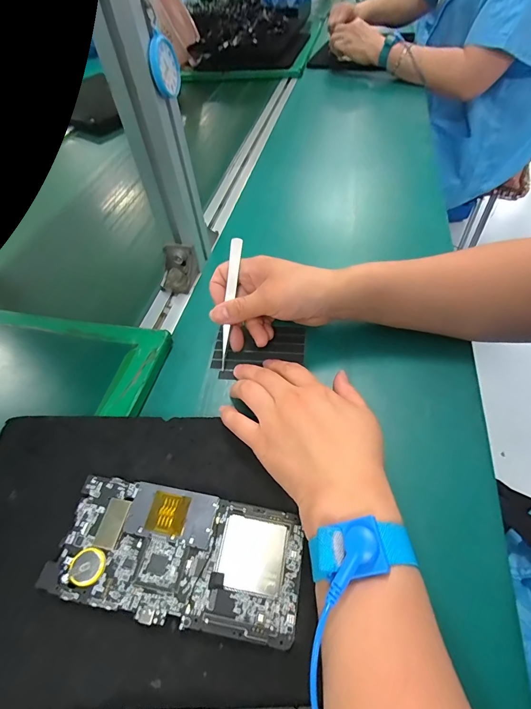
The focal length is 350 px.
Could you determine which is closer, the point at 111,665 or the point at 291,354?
the point at 111,665

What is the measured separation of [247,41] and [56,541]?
3.741 feet

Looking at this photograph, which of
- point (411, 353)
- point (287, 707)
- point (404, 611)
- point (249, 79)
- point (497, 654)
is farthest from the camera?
point (249, 79)

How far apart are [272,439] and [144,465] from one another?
0.101m

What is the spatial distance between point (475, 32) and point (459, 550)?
95.4 cm

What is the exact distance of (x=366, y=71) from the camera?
33.43 inches

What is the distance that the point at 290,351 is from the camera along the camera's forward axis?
0.352m

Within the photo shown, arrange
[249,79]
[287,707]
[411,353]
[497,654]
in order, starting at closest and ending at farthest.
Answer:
[287,707] → [497,654] → [411,353] → [249,79]

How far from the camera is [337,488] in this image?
0.213 m

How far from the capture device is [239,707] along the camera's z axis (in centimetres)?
18.7

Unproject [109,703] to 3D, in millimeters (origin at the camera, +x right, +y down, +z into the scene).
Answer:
(-83, 186, 188)

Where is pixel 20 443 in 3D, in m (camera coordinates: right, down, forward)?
(-0.184, 0.067, 0.264)

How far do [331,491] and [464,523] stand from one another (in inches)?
4.59

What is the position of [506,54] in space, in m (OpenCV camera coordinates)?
(0.476, -0.592, 0.696)

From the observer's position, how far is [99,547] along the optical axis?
225 mm

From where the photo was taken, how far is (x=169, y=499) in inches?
9.59

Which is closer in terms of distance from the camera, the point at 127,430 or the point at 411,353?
the point at 127,430

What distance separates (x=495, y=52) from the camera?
27.55 inches

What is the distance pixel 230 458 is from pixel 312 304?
14.7cm

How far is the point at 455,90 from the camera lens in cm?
79.1

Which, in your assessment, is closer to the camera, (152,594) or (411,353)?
(152,594)

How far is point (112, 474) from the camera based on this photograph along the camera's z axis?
0.847 feet

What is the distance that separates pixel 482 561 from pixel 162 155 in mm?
418
